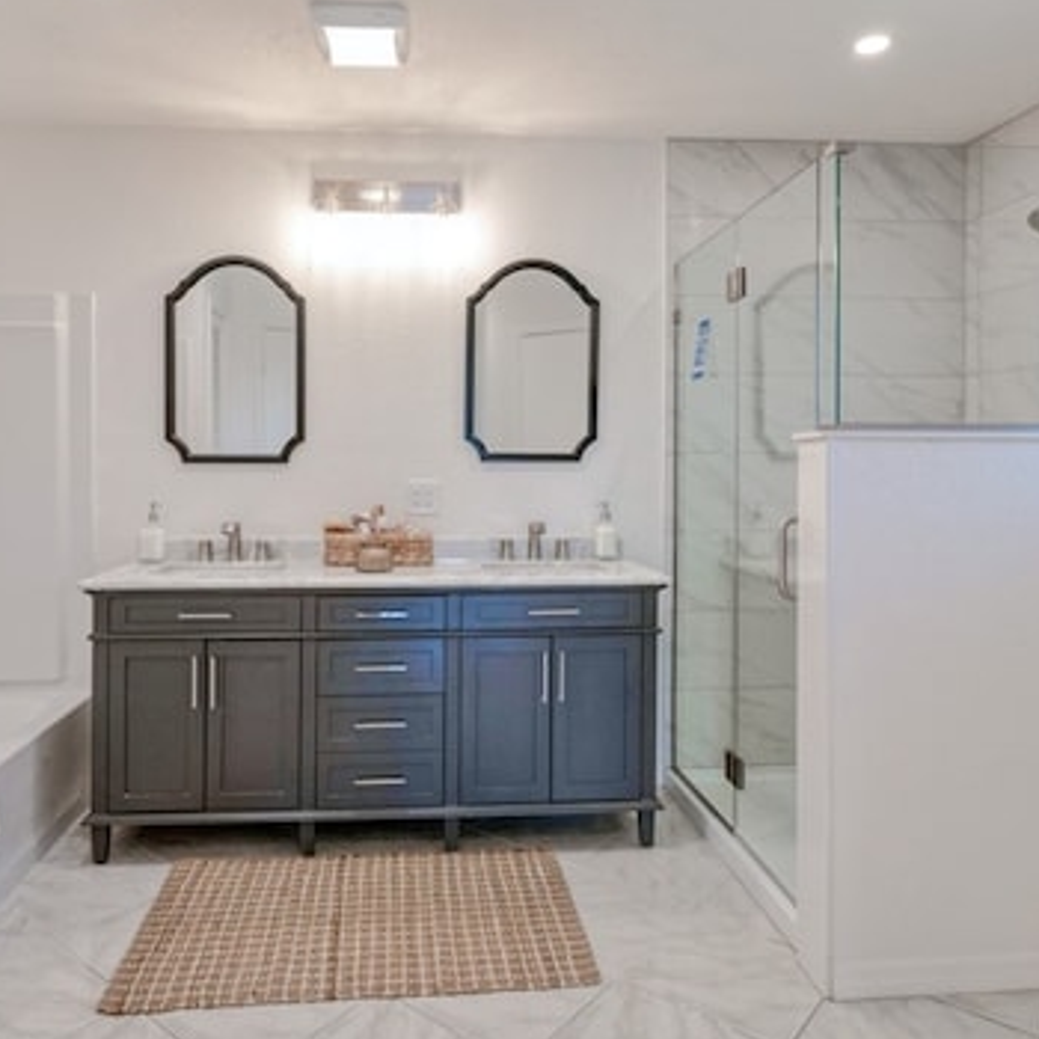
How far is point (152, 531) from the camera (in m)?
3.379
